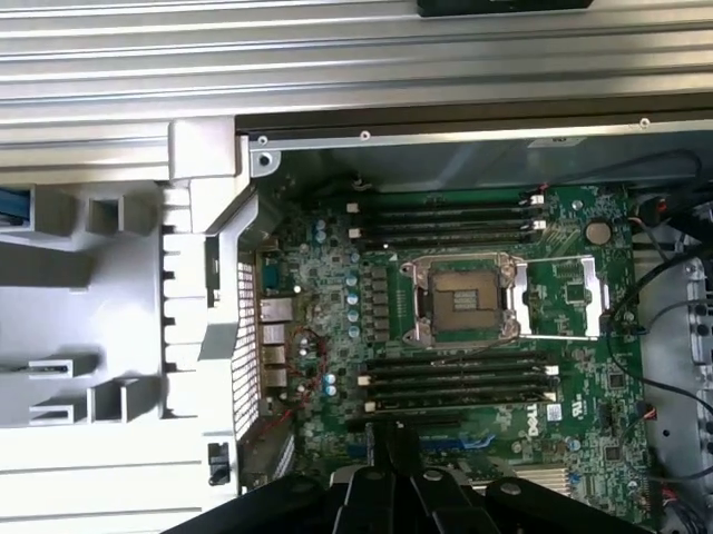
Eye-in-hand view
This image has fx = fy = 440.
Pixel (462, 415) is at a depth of 35.7cm.
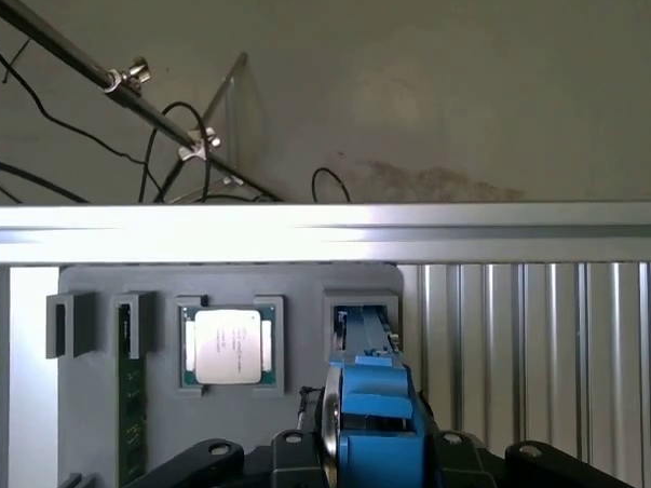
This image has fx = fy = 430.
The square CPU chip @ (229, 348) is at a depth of 24.0cm.
